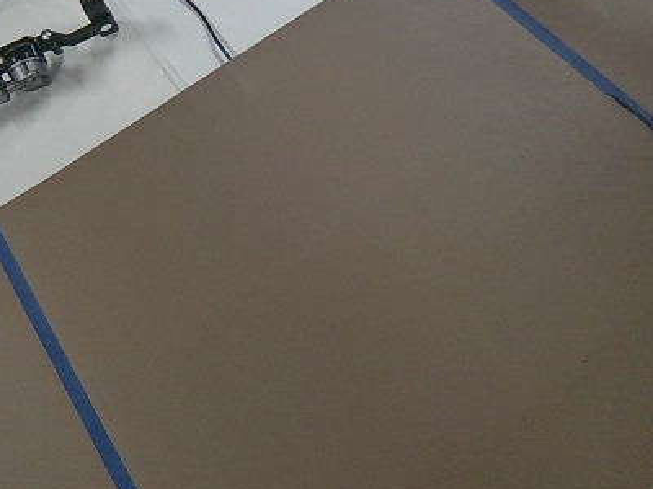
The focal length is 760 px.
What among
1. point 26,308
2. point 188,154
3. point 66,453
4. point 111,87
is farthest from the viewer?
point 111,87

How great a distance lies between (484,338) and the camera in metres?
0.47

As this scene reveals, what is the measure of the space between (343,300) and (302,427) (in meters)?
0.08

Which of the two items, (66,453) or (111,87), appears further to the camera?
(111,87)

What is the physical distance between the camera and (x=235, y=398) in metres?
0.47

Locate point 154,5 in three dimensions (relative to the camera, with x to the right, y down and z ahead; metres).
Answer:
(-0.172, -0.239, 0.739)

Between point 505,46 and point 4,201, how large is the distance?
1.461 ft

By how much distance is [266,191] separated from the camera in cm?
52.2

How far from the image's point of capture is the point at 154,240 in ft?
1.69

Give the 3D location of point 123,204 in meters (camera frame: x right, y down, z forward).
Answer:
(-0.144, -0.028, 0.530)

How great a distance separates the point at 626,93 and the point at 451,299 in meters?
0.19

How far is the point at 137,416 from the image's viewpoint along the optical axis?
46.9 cm

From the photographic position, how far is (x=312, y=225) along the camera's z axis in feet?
1.67

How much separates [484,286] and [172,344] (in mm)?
199

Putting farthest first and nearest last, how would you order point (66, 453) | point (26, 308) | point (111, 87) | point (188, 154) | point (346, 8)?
point (111, 87), point (346, 8), point (188, 154), point (26, 308), point (66, 453)

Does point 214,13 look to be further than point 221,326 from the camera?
Yes

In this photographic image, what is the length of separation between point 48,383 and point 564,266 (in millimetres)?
333

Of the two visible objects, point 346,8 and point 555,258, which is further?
point 346,8

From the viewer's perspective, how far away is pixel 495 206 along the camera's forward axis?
500 mm

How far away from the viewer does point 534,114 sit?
52.4 cm

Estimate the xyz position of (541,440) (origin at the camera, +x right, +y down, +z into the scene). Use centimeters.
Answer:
(11.9, 10.9, 43.9)

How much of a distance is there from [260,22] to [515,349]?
41.4cm

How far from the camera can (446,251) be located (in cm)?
49.1
